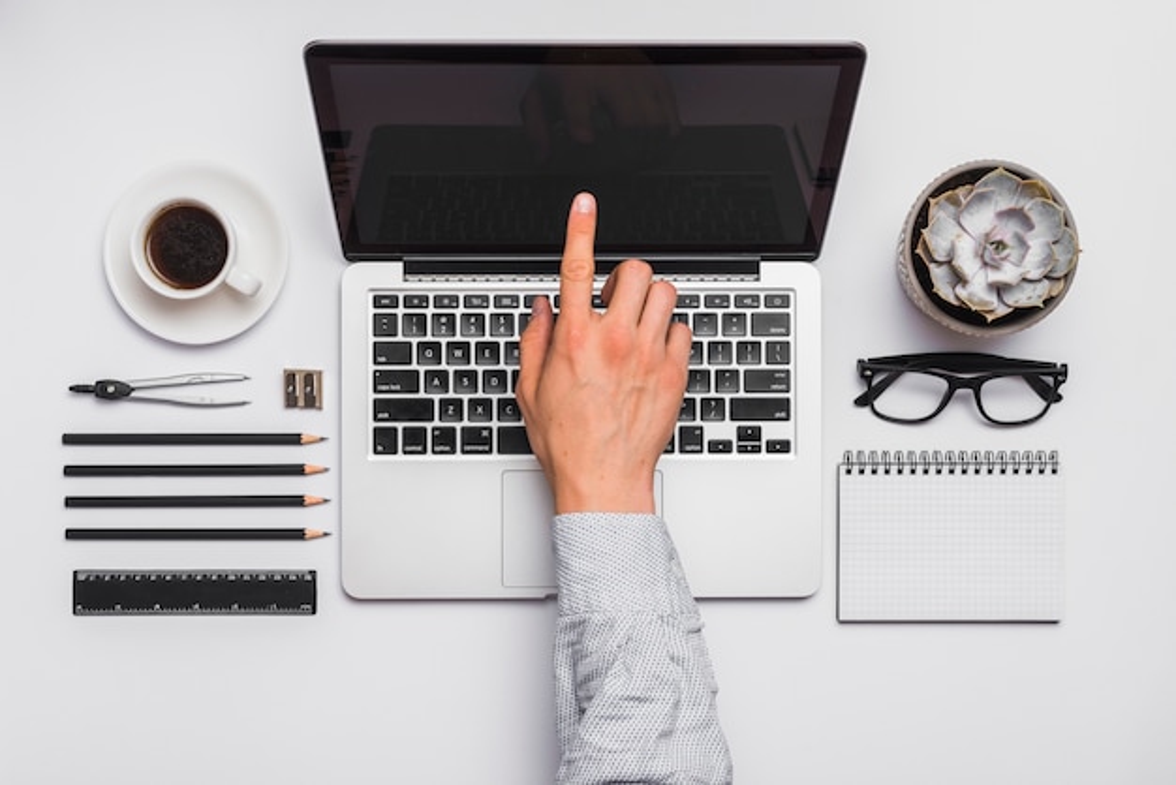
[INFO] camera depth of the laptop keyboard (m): 0.816
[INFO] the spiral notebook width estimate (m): 0.149
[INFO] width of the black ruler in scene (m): 0.030
